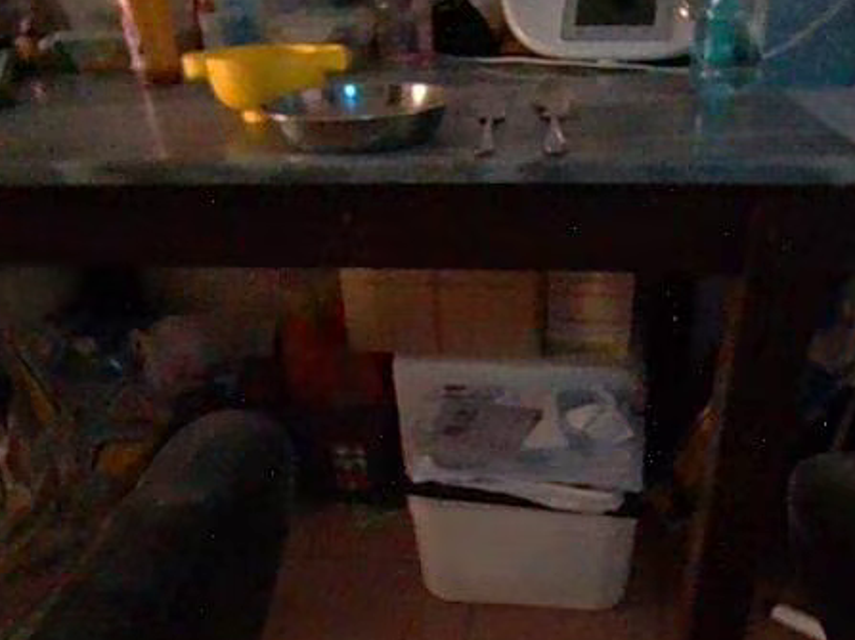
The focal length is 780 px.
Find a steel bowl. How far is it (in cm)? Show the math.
Position in the image: (389, 119)
Edge pixels: (270, 117), (440, 117)
Size in the image = 440 − 270 = 170 px
Real size ≈ 12.6 cm
Distance = focal length × real size ÷ size in the image = 780 × 12.6 ÷ 170 = 57.8 cm
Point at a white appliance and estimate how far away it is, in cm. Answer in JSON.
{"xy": [586, 10], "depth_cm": 85.6}
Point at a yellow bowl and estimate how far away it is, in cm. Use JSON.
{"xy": [249, 75], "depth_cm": 64.8}
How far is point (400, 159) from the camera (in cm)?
56.4
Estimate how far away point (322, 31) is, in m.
0.884
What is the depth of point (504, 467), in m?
0.980
